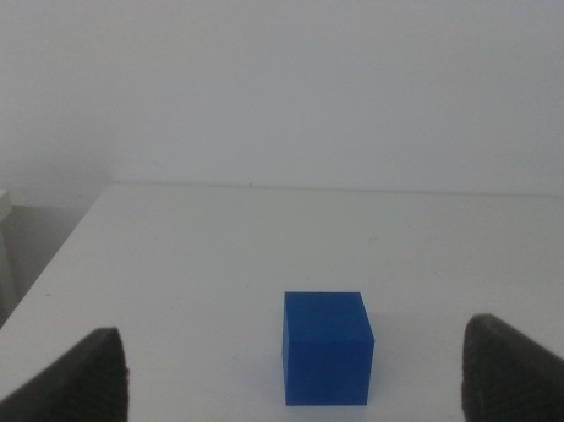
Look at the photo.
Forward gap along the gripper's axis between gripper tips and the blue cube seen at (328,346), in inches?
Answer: 6.7
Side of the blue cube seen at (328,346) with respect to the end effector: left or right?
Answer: right
